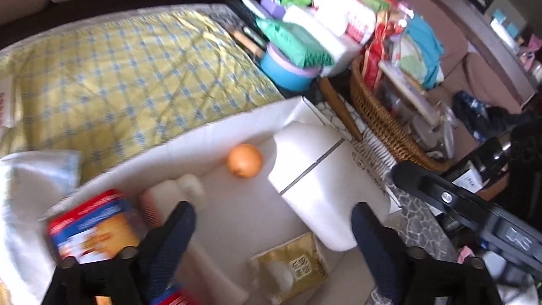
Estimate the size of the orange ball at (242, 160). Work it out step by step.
Real size ≈ 4.0 cm
Endpoints: (227, 160), (262, 160)
Size in pixels = 262 - 227 = 35 px
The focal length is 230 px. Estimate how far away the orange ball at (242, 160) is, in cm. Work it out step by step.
Depth = focal length × real size / size in pixels = 230 × 4.0 / 35 = 26.3 cm
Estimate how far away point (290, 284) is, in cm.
18.9
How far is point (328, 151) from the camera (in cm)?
21.7
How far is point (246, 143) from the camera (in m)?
0.27
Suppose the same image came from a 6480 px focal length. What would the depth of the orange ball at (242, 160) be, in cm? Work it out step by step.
Depth = focal length × real size / size in pixels = 6480 × 4.0 / 35 = 740.6 cm
